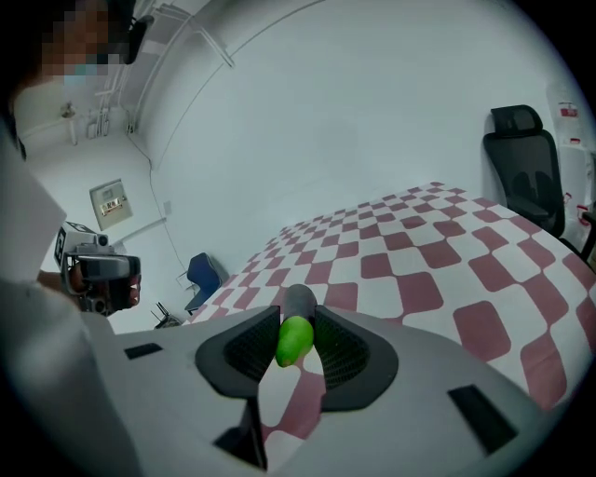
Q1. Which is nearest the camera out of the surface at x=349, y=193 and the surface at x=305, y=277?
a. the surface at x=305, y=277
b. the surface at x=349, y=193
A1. a. the surface at x=305, y=277

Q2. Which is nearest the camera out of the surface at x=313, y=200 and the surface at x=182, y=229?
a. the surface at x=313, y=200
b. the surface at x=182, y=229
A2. a. the surface at x=313, y=200

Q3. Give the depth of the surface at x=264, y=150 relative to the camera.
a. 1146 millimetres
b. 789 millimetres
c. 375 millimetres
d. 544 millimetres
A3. b. 789 millimetres

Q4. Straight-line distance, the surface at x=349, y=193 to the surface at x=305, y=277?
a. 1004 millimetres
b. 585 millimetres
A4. b. 585 millimetres

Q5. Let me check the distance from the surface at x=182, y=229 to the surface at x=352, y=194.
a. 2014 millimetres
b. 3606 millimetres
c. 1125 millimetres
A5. a. 2014 millimetres

